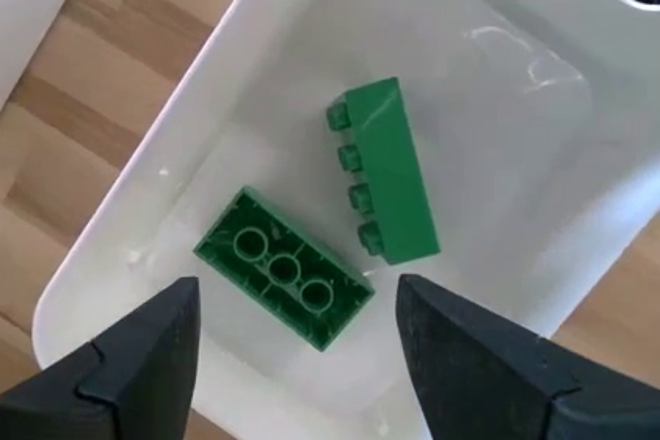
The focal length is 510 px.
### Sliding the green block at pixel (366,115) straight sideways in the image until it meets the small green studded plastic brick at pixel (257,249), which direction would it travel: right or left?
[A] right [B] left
B

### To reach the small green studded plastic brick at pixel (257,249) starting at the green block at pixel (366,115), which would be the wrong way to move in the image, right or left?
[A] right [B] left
A

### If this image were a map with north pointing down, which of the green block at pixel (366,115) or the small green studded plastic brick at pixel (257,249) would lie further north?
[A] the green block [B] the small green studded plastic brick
B

